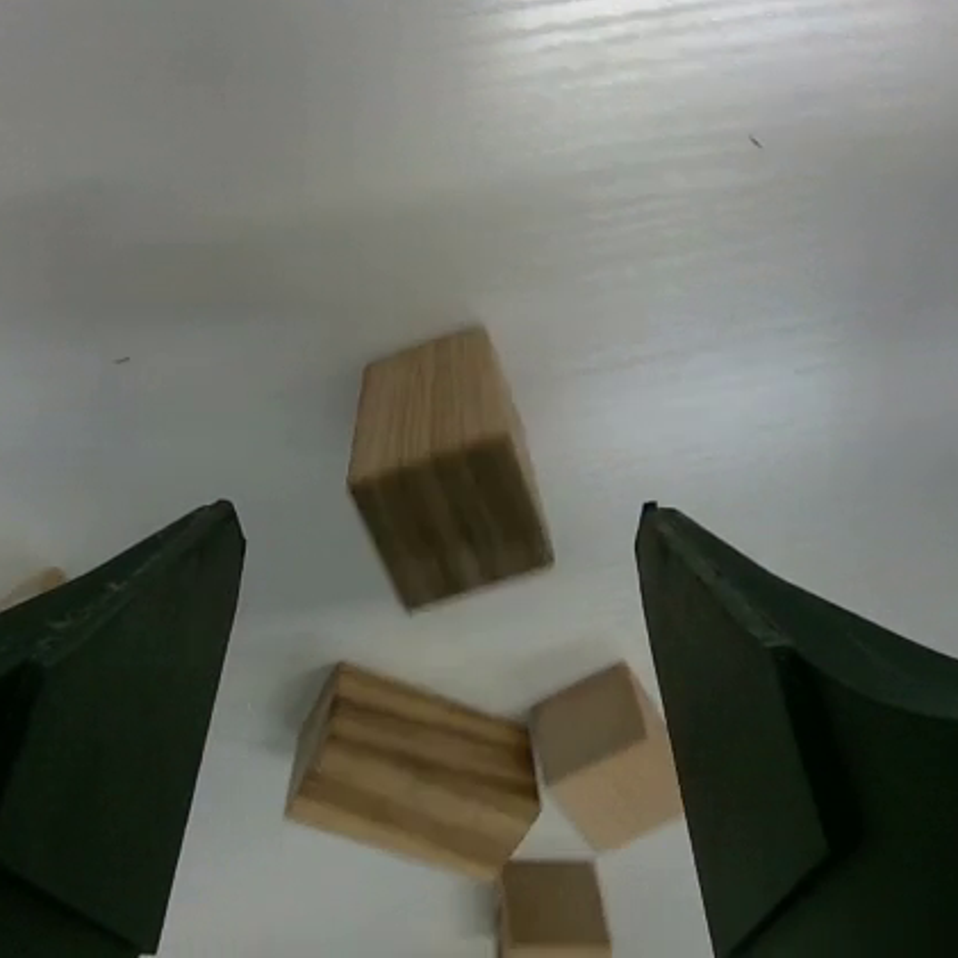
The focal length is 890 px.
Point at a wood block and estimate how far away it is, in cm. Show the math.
Pixel: (413, 774)
Edges: (393, 850), (444, 699)
Size in the image = √((444 - 393)² + (850 - 699)²) = 159 px
Real size ≈ 3.9 cm
Depth = focal length × real size / size in the image = 890 × 3.9 / 159 = 21.8 cm
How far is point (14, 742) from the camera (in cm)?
7.5
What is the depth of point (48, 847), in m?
0.080
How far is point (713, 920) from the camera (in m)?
0.102
